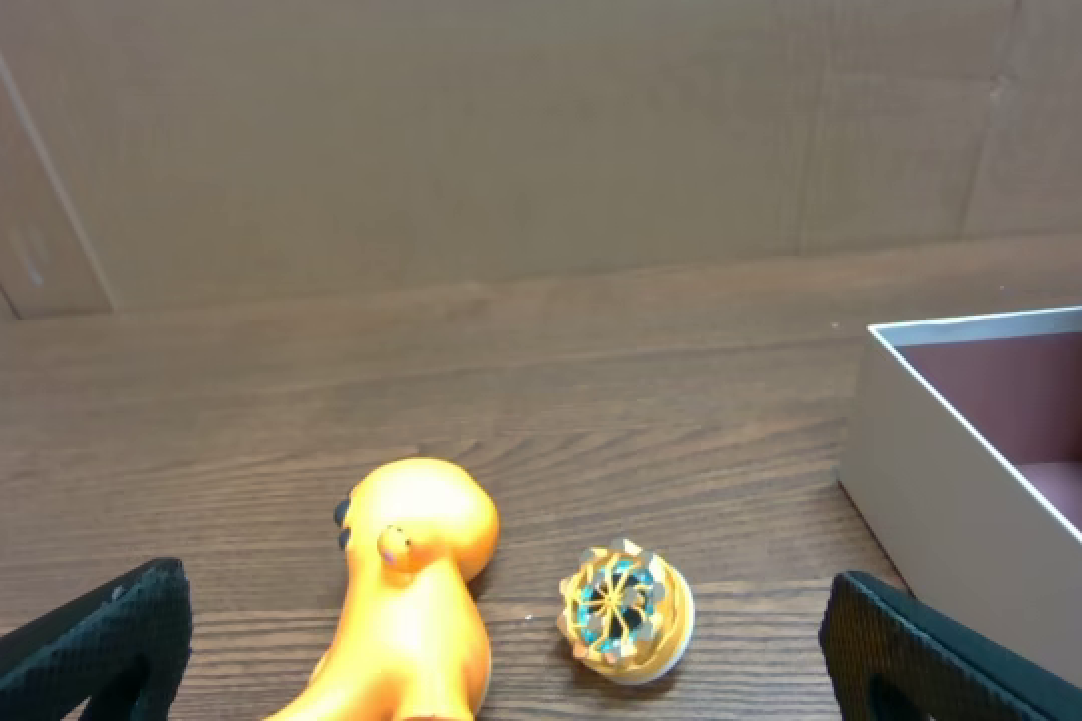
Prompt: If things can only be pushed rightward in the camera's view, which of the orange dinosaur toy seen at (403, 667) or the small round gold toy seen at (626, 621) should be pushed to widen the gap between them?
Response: The small round gold toy.

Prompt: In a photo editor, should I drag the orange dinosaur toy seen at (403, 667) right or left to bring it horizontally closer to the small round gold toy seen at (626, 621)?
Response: Right.

